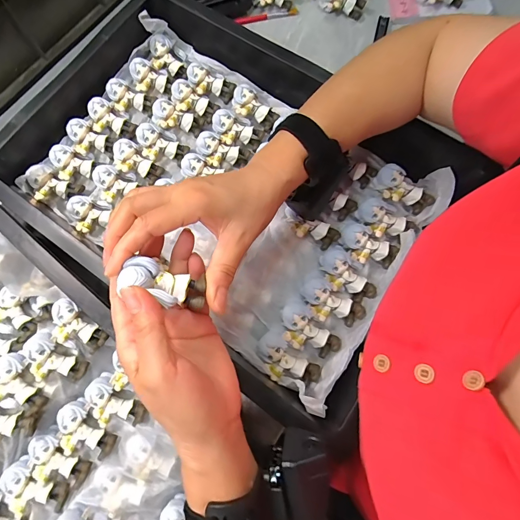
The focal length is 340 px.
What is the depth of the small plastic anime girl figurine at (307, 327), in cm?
33.2
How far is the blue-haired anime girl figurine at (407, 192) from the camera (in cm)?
37.8
